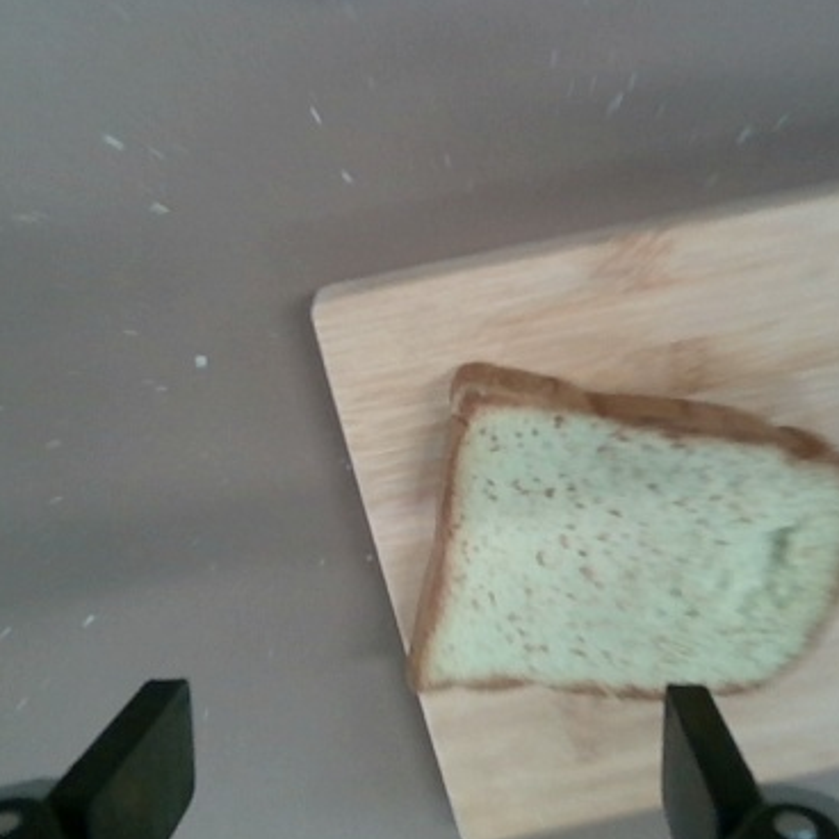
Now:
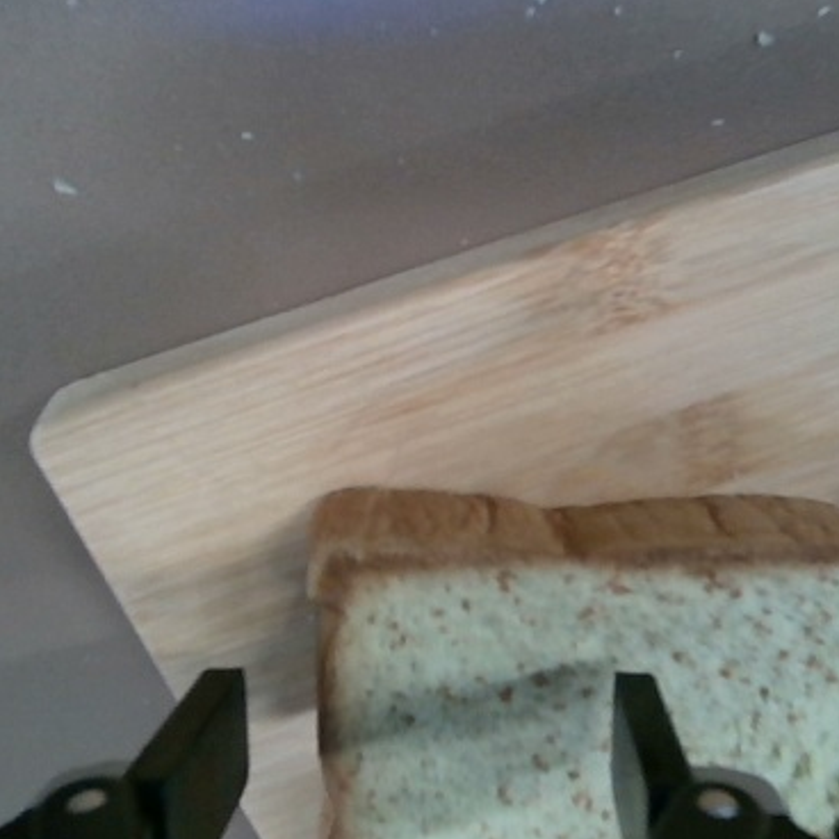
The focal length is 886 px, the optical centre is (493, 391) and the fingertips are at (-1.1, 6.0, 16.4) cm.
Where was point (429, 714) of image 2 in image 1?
[505, 497]
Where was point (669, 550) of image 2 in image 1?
[652, 418]
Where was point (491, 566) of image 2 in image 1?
[551, 411]
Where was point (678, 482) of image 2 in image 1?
[665, 388]
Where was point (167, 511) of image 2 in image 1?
[376, 361]
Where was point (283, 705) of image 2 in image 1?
[418, 492]
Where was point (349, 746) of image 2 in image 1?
[457, 509]
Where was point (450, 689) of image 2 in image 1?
[519, 483]
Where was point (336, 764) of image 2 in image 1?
[448, 519]
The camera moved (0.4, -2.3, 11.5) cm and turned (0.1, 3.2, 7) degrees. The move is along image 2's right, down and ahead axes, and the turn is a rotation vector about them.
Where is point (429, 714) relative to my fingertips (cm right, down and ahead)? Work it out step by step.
In image 1: (505, 497)
Lens distortion: small
Corrected for the turn = (505, 497) rotated by (-0.1, -3.2, -7) degrees = (469, 499)
Shift in y = 499 - 714 = -215 px
Pixels from centre = 499 - 391 = 108 px
Depth = (focal length * move down - pixels from centre * move ahead) / shift = (886 * (-2.3) - 108 * 11.5) / (-215) = (-2037.8 - 1242) / (-215) = -3279.8 / (-215) = 15.3 cm
Right of the camera = (x - centre x) * depth / focal length = (429 - 493) * 15.3 / 886 = -1.1 cm
Down from the camera = (y - centre y) * depth / focal length = (714 - 391) * 15.3 / 886 = 5.6 cm
From the fingertips = (right, down, depth) - fingertips = (-1.1, 5.6, 15.3) - (-1.1, 6.0, 16.4) = (0.0, -0.4, -1.1) cm
Would closing now pinch that exact spot? yes
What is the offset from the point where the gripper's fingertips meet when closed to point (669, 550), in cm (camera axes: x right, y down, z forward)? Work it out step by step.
In image 1: (652, 418)
Lens distortion: small
Corrected for the turn = (652, 418) rotated by (-0.1, -3.2, -7) degrees = (604, 403)
Shift in y = 403 - 550 = -147 px
Pixels from centre = 403 - 391 = 12 px
Depth = (focal length * move down - pixels from centre * move ahead) / shift = (886 * (-2.3) - 12 * 11.5) / (-147) = (-2037.8 - 138) / (-147) = -2175.8 / (-147) = 14.8 cm
Right of the camera = (x - centre x) * depth / focal length = (669 - 493) * 14.8 / 886 = 2.9 cm
Down from the camera = (y - centre y) * depth / focal length = (550 - 391) * 14.8 / 886 = 2.7 cm
From the fingertips = (right, down, depth) - fingertips = (2.9, 2.7, 14.8) - (-1.1, 6.0, 16.4) = (4.0, -3.3, -1.6) cm
Would closing now pinch that exact spot? no
